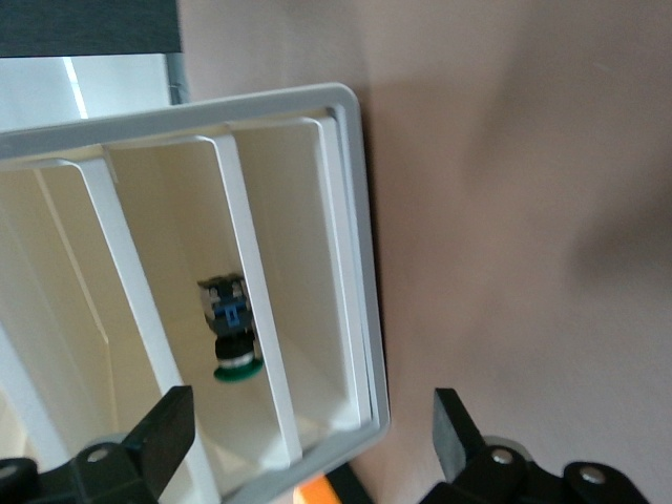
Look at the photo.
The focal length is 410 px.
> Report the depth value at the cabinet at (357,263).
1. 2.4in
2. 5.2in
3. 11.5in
3. 11.5in
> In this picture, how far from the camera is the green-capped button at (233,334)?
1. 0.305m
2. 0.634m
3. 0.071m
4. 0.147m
1. 0.305m
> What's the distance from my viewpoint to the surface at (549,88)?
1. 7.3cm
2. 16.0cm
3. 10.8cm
2. 16.0cm
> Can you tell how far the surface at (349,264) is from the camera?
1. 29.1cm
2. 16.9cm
1. 29.1cm
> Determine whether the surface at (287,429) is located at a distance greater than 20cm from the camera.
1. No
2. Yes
2. Yes
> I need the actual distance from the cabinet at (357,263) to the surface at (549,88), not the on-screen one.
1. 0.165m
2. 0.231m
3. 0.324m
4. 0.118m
1. 0.165m
